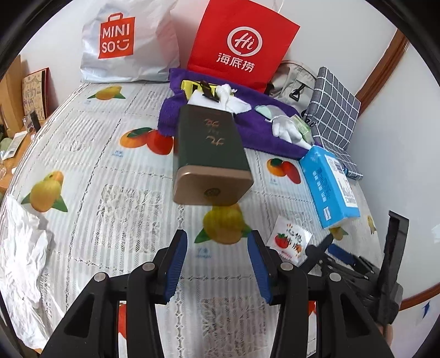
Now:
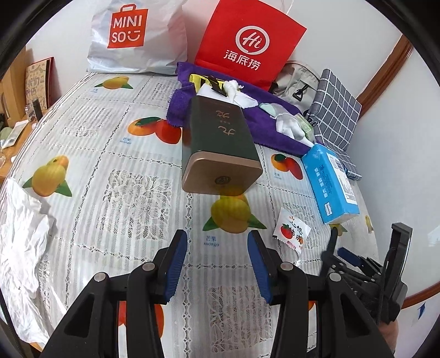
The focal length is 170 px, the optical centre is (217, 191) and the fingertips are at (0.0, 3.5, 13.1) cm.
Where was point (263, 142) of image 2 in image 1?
[258, 147]
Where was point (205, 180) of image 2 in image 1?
[195, 192]
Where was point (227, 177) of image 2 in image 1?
[216, 189]
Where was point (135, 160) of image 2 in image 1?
[127, 174]
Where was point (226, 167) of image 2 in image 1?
[214, 180]
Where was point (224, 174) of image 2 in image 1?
[214, 186]
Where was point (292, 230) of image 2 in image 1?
[288, 239]
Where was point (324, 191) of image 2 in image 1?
[322, 195]
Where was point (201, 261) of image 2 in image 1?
[193, 273]
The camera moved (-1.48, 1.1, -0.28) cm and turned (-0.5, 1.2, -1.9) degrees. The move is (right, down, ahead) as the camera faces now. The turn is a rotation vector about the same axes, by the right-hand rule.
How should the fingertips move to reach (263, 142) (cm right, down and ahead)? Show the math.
In image 1: (258, 147)
Lens distortion: small
Without the rotation = (258, 147) rotated by (0.5, -1.2, 1.9) degrees = (256, 147)
Parallax in x = 256 - 263 = -7 px, too small to triangulate
Estimated depth ≈ 29.7 cm
Right of the camera ≈ 8.5 cm
Down from the camera ≈ -9.1 cm
From the fingertips = (right, down, depth) - fingertips = (8.5, -9.1, 29.7) - (0.0, 3.5, 13.1) = (8.5, -12.6, 16.6) cm
Is that point where the fingertips would close? no
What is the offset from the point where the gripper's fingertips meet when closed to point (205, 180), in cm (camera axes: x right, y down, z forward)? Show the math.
In image 1: (195, 192)
Lens distortion: small
Without the rotation = (195, 192) rotated by (0.5, -1.2, 1.9) degrees = (191, 190)
Parallax in x = 191 - 205 = -14 px
Pixels from centre = 191 - 217 = -26 px
Depth = (focal length * move right - pixels from centre * move ahead) / parallax = (170 * (-1.48) - (-26) * (-0.28)) / (-14) = (-251.6 - 7.28) / (-14) = -258.88 / (-14) = 18.5 cm
Right of the camera = (x - centre x) * depth / focal length = (205 - 217) * 18.5 / 170 = -1.3 cm
Down from the camera = (y - centre y) * depth / focal length = (180 - 191) * 18.5 / 170 = -1.2 cm
From the fingertips = (right, down, depth) - fingertips = (-1.3, -1.2, 18.5) - (0.0, 3.5, 13.1) = (-1.3, -4.7, 5.4) cm
Is that point where the fingertips would close? no
